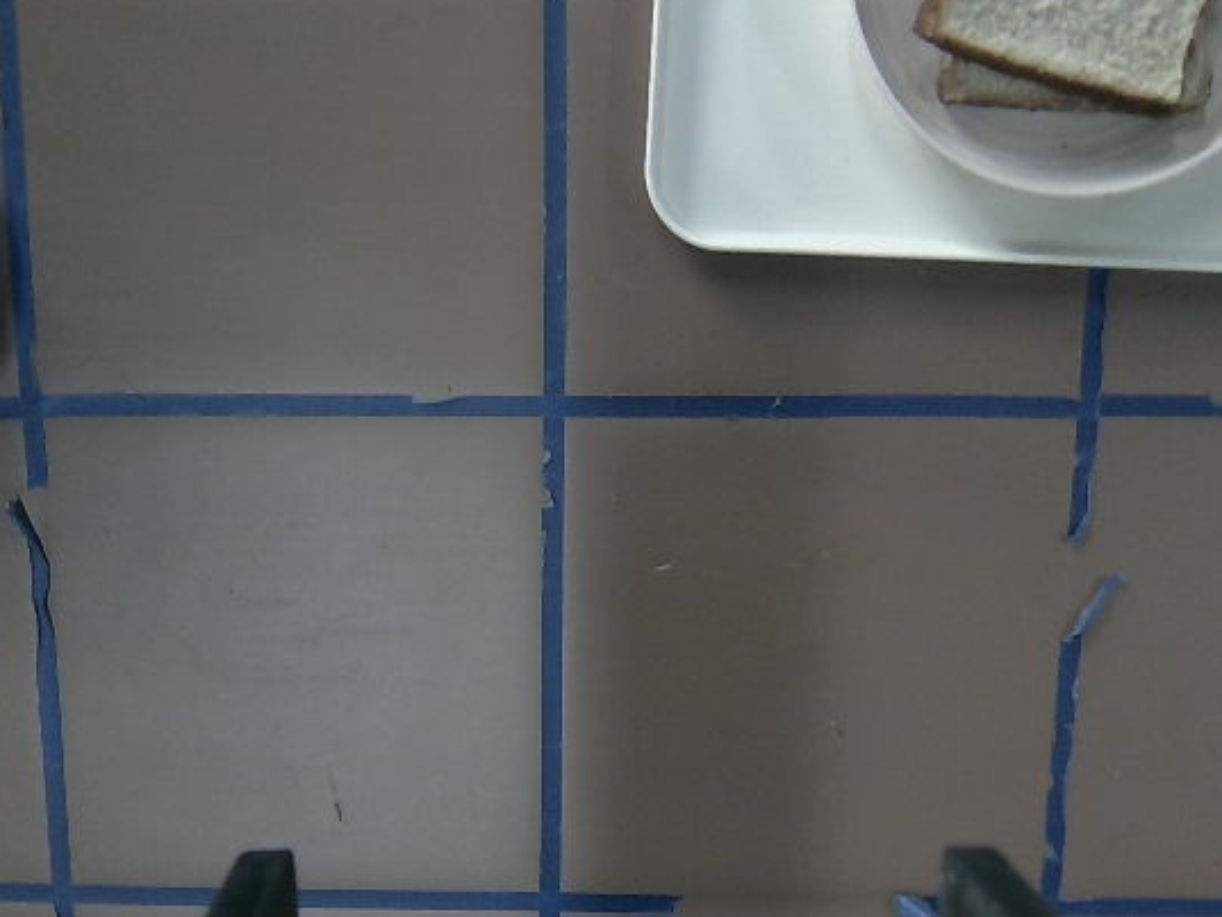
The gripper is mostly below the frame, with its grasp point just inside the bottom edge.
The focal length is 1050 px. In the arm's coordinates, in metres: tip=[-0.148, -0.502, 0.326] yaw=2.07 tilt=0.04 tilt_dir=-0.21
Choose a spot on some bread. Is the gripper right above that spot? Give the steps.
Bread: at (1091, 21)
Going straight down, the gripper lands at: (573, 524)
Error right in the image ≈ 0.210 m
Error up in the image ≈ 0.209 m
Image right, in the arm's axes = (cos(yaw), sin(yaw)) = (cos(2.07), sin(2.07)) = (-0.479, 0.878)
Image up, in the arm's axes = (-sin(yaw), cos(yaw)) = (-0.878, -0.479)
Move = error right · image right + error up · image up = 0.210 · (-0.479, 0.878) + 0.209 · (-0.878, -0.479) = (-0.284, 0.084) m
Target = tip + move = (-0.148, -0.502) + (-0.284, 0.084) = (-0.432, -0.418) m
Length of the move = √((-0.284)² + 0.084²) = 0.296 m
Lined up (within 0.02 m)? 0.296 ≥ 0.02, so no
